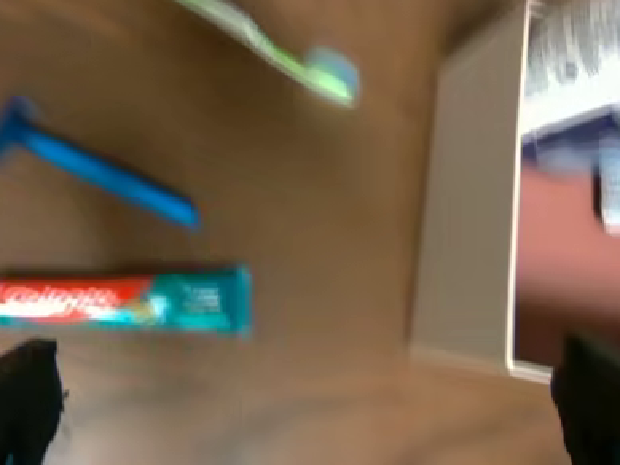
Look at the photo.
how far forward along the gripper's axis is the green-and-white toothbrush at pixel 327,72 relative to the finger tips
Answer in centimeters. 24.2 cm.
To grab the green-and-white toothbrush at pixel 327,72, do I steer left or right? Right.
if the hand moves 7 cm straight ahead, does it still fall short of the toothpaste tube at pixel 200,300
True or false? True.
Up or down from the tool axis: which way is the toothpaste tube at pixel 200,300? Down.
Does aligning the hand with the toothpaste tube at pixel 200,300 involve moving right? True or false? False.
